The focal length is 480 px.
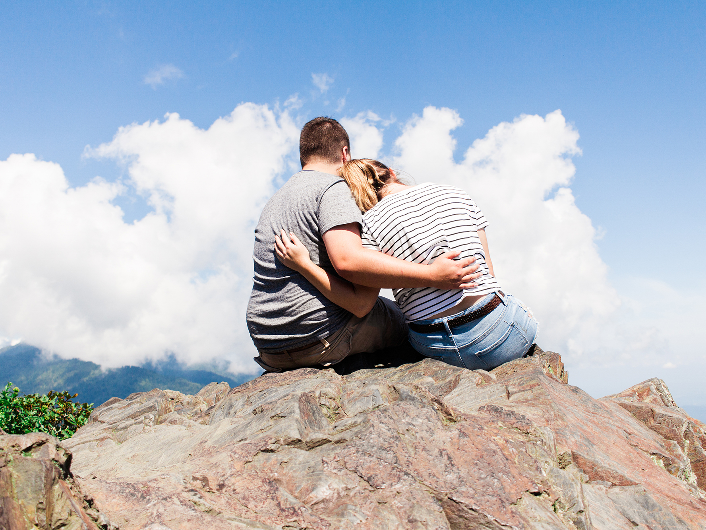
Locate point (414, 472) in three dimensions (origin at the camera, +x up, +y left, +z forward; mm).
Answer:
(-1028, -306, 2366)

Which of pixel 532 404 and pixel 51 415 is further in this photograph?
pixel 51 415

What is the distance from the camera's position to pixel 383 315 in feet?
15.3

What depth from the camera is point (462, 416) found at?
2849 mm

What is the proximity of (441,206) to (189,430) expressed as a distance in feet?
8.75

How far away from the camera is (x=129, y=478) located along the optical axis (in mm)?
2478

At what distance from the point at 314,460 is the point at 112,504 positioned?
0.94 meters

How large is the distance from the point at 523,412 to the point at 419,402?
2.64 ft

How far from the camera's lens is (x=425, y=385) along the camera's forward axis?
3.91 metres

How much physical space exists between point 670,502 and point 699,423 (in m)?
2.41

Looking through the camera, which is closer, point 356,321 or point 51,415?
point 356,321

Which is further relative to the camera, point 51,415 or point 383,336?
point 51,415

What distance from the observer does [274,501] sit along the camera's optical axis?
2218 mm

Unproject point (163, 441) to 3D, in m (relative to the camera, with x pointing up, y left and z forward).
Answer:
(-1.25, 1.34, 3.35)

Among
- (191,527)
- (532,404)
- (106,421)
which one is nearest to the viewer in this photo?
(191,527)

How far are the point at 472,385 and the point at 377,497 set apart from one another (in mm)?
1840

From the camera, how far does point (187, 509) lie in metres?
2.08

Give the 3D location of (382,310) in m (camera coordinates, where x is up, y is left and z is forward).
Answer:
(-0.45, -0.28, 4.67)

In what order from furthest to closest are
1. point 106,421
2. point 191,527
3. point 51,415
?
point 51,415
point 106,421
point 191,527

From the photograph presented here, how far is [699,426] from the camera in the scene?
453 cm

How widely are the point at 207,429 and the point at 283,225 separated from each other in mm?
1775

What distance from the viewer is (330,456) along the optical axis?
2445 millimetres

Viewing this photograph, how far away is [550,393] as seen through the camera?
3538 mm
